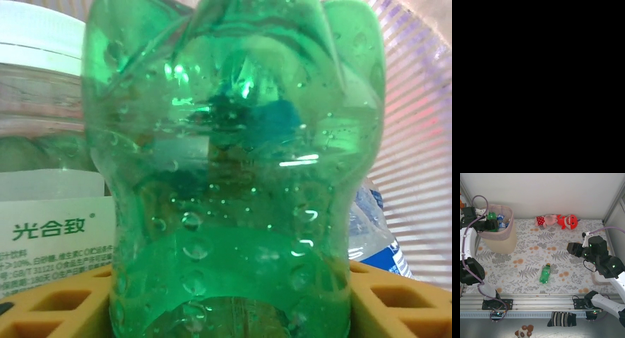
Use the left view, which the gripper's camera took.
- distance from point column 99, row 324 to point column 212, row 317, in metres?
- 0.039 m.
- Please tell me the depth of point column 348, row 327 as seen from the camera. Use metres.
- 0.064 m.
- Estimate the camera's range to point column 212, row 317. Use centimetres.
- 4.4 cm.
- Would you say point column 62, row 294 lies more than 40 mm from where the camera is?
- Yep.
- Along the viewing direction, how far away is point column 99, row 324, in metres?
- 0.066 m.
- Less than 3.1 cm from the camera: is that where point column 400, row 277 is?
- Nope.
